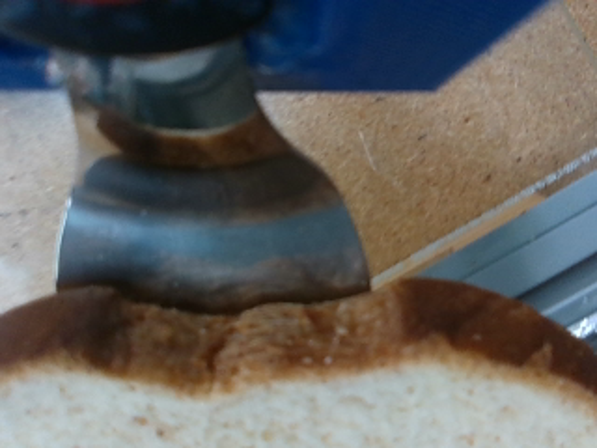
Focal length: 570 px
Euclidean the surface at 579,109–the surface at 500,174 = 4.2 cm
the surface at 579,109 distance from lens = 24.5 cm
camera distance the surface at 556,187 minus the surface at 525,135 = -5.7 cm
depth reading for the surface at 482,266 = 19.0 cm
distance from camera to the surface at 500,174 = 25.1 cm
